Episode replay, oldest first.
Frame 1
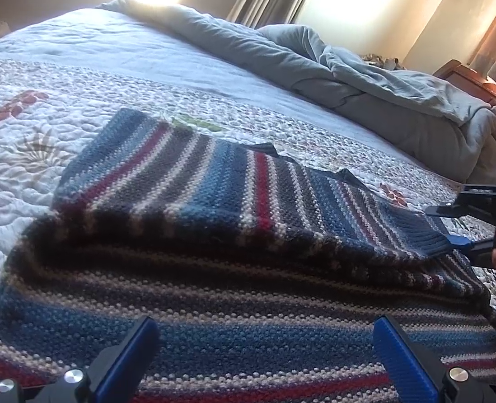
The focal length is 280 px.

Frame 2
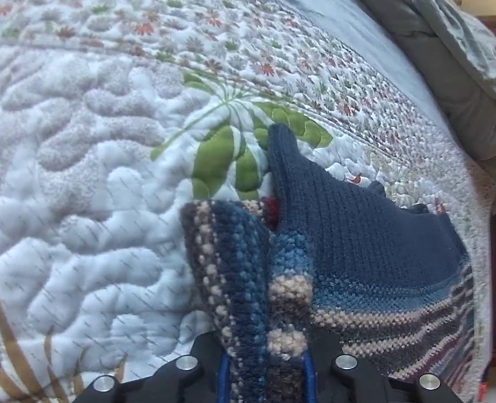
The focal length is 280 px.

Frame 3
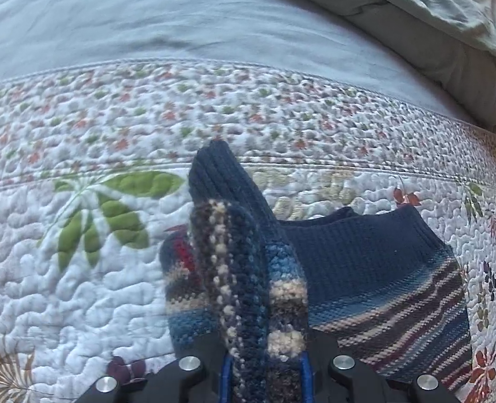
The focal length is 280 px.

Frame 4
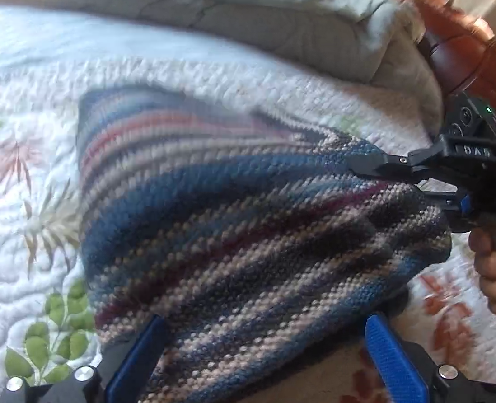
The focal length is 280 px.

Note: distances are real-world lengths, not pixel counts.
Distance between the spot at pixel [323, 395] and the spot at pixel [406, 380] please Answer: 136 millimeters.
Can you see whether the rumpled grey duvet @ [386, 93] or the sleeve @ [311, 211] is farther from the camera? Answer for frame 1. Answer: The rumpled grey duvet.
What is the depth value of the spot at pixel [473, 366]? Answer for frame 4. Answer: 250 millimeters.
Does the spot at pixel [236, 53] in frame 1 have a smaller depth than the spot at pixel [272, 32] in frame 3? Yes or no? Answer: No.
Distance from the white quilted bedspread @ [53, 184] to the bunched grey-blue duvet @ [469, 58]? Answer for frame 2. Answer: 814 millimeters.
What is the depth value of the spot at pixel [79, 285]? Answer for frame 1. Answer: 126 millimeters.
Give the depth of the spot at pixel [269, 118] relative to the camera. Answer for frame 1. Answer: 510 millimeters.
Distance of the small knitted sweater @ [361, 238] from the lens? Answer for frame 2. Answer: 165 millimeters.
